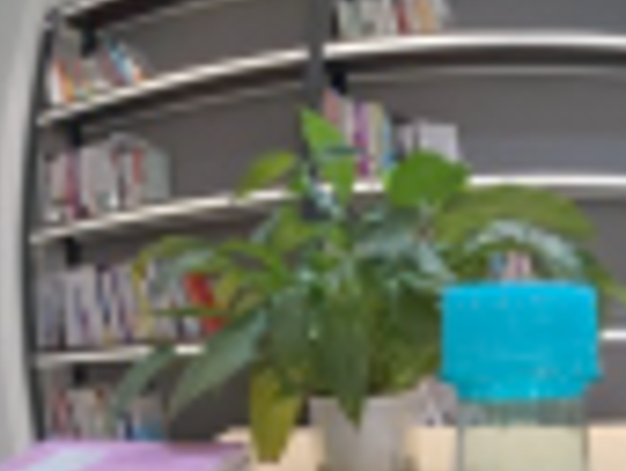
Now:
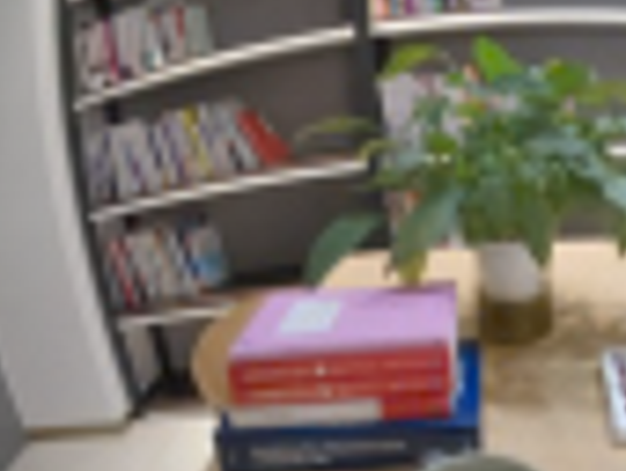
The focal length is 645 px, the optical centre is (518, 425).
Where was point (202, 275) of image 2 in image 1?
hidden
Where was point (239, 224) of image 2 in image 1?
hidden
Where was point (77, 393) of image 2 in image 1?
out of view
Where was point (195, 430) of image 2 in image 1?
out of view
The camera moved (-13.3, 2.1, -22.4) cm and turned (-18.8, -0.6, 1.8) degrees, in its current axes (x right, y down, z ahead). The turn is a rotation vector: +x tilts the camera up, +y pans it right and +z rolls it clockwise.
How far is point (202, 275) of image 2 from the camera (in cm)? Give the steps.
Same point in image 1: hidden, so can't triangulate
Depth ≈ 206.7 cm
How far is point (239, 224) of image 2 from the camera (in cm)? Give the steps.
Same point in image 1: hidden, so can't triangulate
Depth ≈ 213.0 cm
